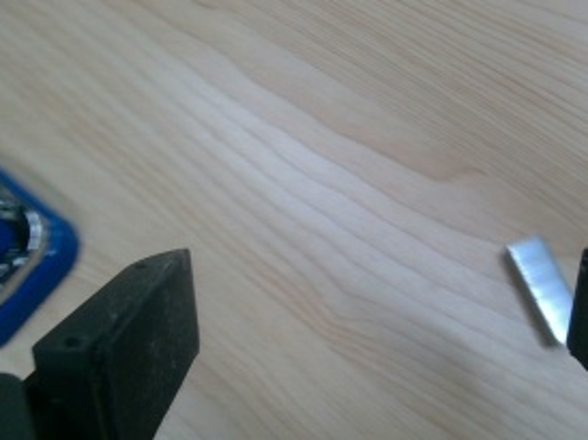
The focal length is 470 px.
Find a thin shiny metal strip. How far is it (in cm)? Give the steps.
Position in the image: (535, 267)
Edge pixels: (531, 297), (566, 280)
Size in pixels = √((566 − 531)² + (297 − 280)²) = 39 px
True size ≈ 1.3 cm
Distance = focal length × true size / size in pixels = 470 × 1.3 / 39 = 15.7 cm
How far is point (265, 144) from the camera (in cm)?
18.3
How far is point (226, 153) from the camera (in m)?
0.184
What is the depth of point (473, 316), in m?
0.159
